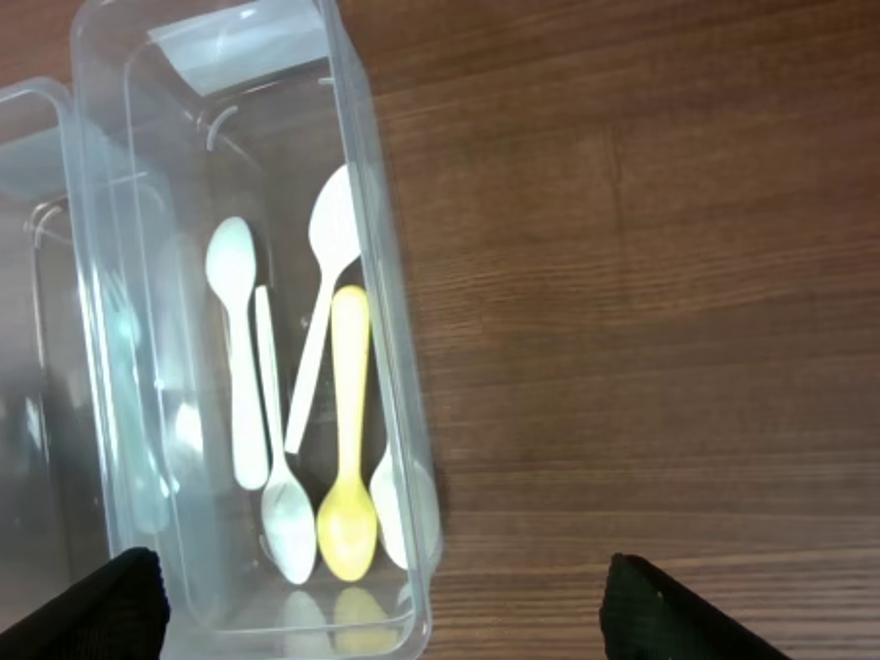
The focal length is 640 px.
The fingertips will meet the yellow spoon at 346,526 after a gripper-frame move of 21 mm to the left, 156 mm down and 198 mm forward.
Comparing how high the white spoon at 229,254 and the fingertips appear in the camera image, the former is higher.
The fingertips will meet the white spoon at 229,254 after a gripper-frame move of 93 mm to the left, 34 mm down and 292 mm forward.
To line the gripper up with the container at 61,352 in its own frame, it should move 212 mm to the left and 102 mm down.
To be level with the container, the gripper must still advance 301 mm.
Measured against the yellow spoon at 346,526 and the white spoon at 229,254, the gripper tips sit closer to the yellow spoon.
